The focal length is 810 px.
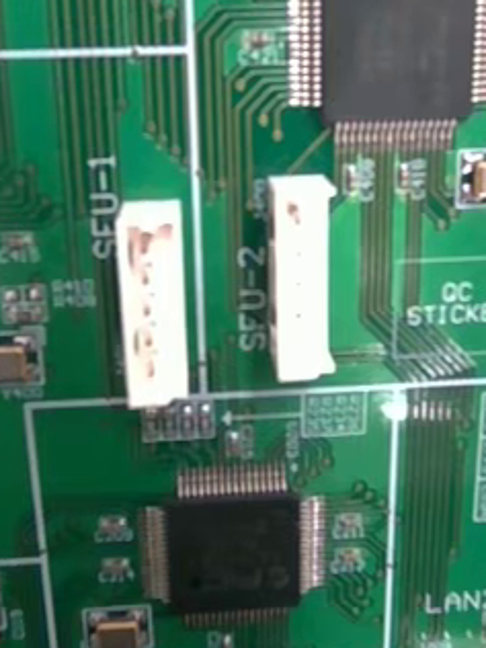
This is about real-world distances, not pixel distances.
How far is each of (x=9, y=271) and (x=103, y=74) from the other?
1.4 cm

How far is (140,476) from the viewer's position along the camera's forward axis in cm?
5.9

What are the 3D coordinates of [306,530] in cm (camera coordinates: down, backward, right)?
(1.5, -6.1, 0.5)

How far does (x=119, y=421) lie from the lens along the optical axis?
0.187 ft

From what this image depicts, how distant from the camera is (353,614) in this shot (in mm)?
64

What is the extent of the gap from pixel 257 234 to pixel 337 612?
3.1cm

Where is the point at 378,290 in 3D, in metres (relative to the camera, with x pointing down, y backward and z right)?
(-0.002, -0.055, 0.009)

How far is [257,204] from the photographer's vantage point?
0.053 m

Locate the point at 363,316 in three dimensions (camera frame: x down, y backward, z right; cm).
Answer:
(-0.1, -5.6, 0.8)

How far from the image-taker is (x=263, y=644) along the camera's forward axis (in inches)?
2.53

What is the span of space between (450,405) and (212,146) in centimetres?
2.5

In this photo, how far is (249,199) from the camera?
5.2cm

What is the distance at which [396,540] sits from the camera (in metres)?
0.062

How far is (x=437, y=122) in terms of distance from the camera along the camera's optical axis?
0.169 ft

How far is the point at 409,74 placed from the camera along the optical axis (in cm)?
5.0

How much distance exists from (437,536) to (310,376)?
2.0 cm
